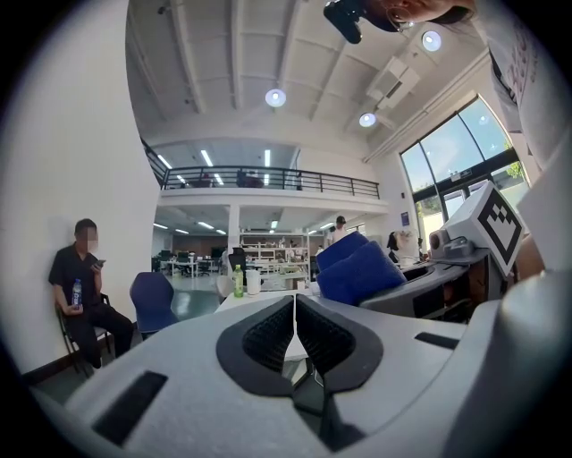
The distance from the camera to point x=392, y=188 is 4202 mm.
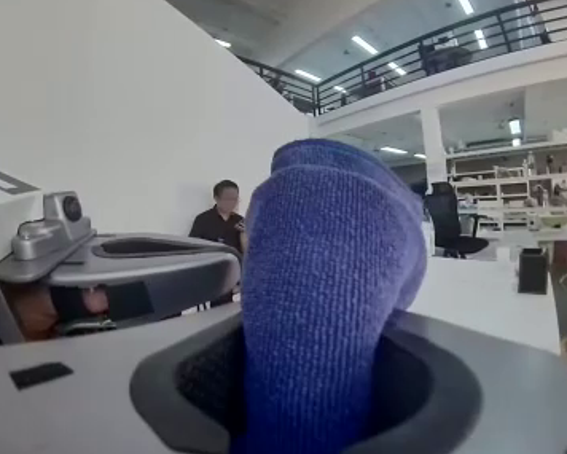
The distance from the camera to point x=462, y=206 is 3027 mm.
